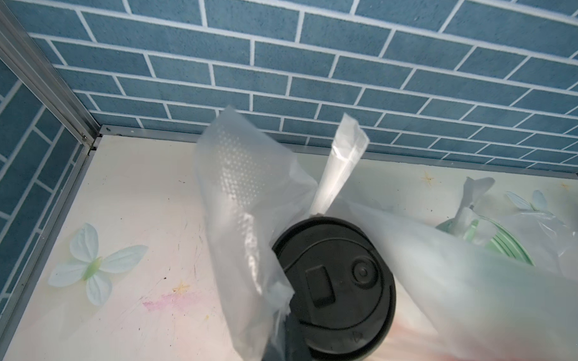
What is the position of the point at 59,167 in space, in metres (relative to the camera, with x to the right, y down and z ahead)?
(-0.410, -0.022, 0.376)

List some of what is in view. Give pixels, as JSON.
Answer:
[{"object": "black-lidded milk tea cup", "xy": [337, 286]}]

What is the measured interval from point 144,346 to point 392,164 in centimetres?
51.5

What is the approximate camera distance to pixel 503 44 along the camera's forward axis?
31.7 centimetres

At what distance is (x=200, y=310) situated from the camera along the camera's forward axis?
280 millimetres

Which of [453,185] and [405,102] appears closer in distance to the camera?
[405,102]

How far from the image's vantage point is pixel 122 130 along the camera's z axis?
0.414 m

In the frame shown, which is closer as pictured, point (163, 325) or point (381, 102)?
point (163, 325)

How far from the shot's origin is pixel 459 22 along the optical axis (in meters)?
0.294

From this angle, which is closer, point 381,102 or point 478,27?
point 478,27

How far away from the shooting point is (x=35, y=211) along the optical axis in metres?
0.331

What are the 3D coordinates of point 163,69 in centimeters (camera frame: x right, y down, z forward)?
(-19.0, -15.6, 33.2)

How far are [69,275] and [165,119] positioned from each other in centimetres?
27.1

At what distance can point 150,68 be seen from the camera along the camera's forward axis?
0.330m

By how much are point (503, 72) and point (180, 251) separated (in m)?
0.559

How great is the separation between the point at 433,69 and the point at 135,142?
0.515m

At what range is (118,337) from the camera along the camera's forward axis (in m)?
0.251

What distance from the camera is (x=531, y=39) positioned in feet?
1.023
